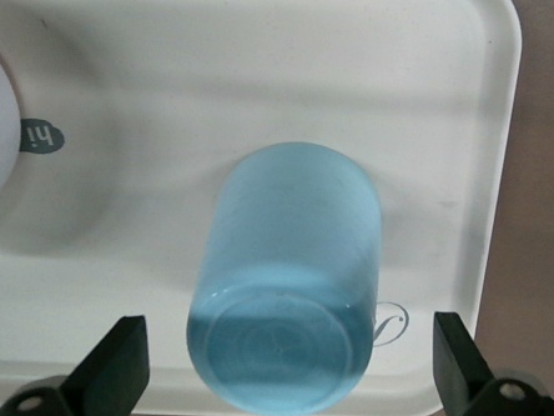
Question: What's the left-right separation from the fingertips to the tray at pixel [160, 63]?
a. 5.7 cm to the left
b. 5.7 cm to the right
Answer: a

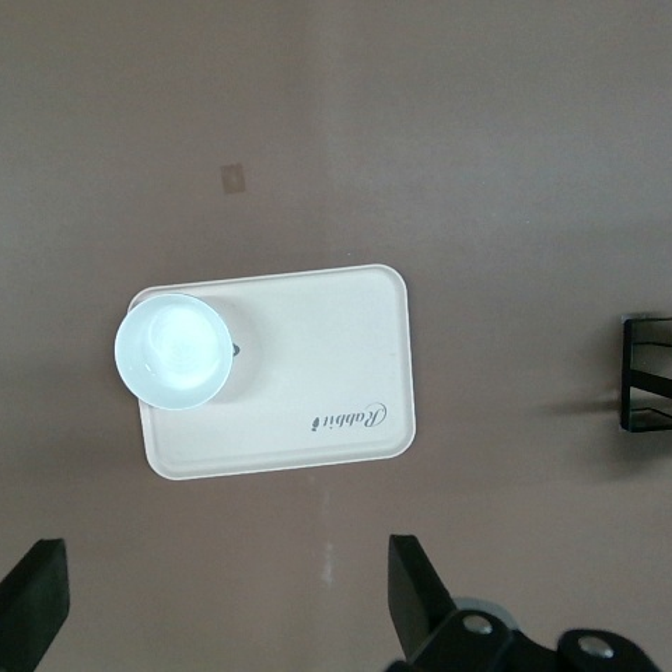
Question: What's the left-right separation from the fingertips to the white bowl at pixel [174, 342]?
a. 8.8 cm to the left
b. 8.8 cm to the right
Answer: a

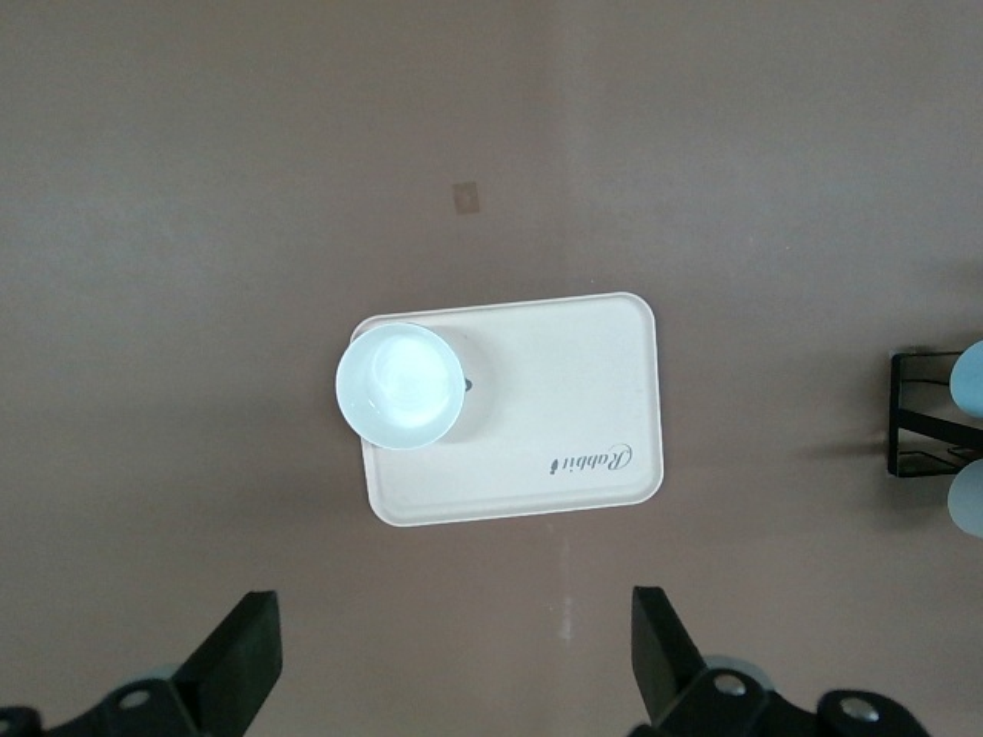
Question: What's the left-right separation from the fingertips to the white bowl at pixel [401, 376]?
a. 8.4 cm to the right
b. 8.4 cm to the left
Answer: b

